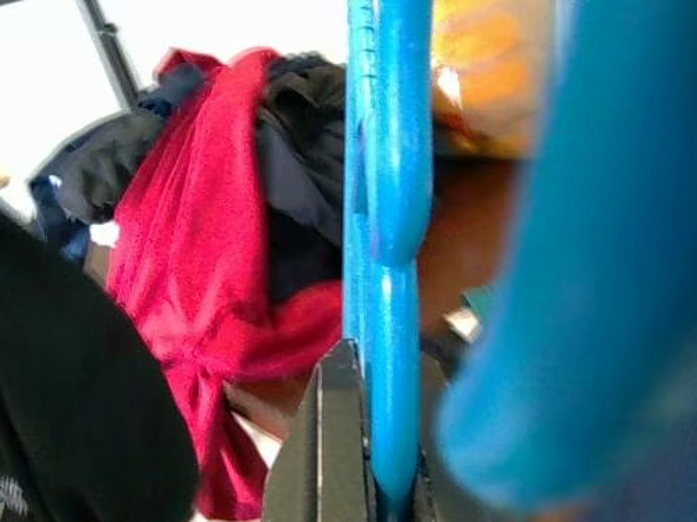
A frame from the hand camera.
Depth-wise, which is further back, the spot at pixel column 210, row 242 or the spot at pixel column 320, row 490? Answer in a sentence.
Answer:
My answer is the spot at pixel column 210, row 242.
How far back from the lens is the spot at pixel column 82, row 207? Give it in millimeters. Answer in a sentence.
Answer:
Its depth is about 564 millimetres.
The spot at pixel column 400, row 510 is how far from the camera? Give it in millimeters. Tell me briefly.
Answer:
Somewhere near 70 millimetres.
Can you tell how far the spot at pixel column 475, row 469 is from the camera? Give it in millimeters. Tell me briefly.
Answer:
Somewhere near 67 millimetres.
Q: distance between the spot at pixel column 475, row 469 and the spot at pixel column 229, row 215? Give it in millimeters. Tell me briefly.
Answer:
Approximately 458 millimetres.
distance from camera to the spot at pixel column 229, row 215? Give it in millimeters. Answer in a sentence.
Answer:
The camera is 502 millimetres from the spot at pixel column 229, row 215.
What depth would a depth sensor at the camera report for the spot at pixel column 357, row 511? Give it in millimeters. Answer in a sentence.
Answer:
It's roughly 64 millimetres from the lens.
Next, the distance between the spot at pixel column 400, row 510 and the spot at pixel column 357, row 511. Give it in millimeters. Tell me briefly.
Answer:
Just about 8 millimetres.
